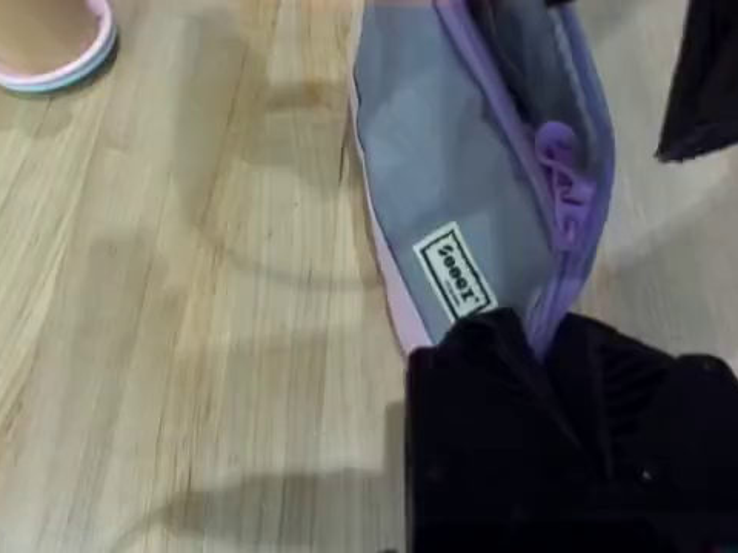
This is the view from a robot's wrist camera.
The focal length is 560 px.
Find the depth of the pouch located at (478, 183).
Answer: Approximately 20.6 centimeters.
How far is the pouch located at (478, 183) located from the small white label located at (454, 272)?
Answer: 3.5 centimeters
How far apart are the point at (76, 510) and the point at (69, 314) in real space, point to point?
Answer: About 9.1 centimeters apart.
Compared with the small white label located at (454, 272), is the point at (200, 283) closer to the camera? Yes or no?
Answer: no
Please report the distance between the lens and the point at (199, 387).
Answer: Roughly 25.8 centimeters.
Can you tell how far the point at (69, 314) is from the camera?
Answer: Looks like 27.6 centimeters.
What distance separates the point at (365, 509) from the point at (199, 387)?
Answer: My estimate is 9.2 centimeters.
